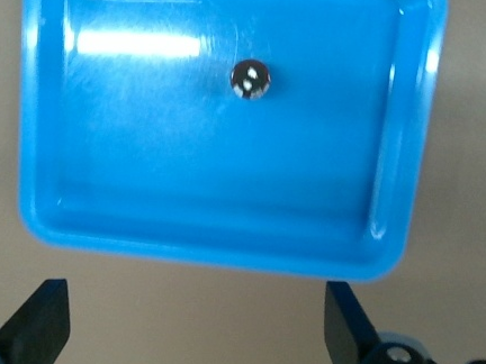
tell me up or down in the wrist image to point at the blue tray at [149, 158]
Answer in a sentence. I'd say up.
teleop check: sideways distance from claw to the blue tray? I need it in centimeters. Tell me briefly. 5.8 centimeters left, approximately.
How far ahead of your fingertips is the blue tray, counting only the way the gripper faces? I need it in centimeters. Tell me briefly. Still 23.3 centimeters.
